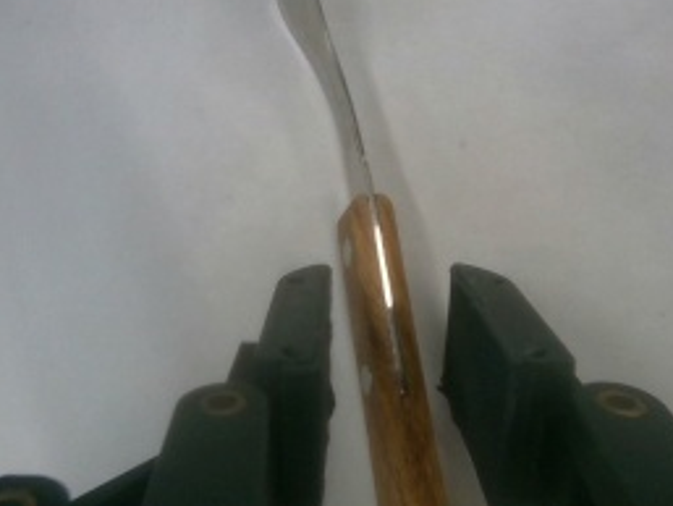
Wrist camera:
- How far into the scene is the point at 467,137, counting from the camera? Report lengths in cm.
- Approximately 13.1 centimetres.
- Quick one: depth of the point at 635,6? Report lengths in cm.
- Approximately 13.2 centimetres.
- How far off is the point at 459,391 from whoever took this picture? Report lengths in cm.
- Approximately 9.1 centimetres.
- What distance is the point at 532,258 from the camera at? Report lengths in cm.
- Approximately 12.3 centimetres.
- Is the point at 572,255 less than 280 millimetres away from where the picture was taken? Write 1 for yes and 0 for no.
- 1
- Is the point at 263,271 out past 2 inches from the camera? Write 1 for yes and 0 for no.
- 1
